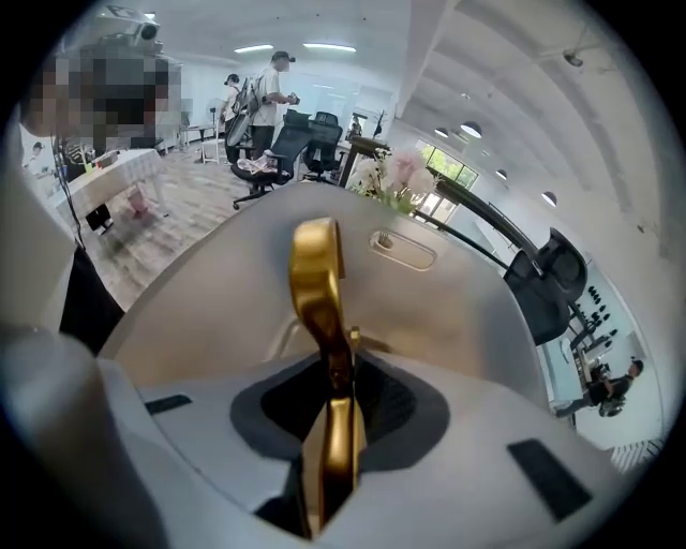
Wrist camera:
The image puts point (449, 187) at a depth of 0.67 metres.
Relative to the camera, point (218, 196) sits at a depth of 1.67 metres.
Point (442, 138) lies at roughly 3.74 metres from the camera.
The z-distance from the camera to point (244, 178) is 1.26 metres.
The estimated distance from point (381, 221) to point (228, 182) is 2.81 metres.
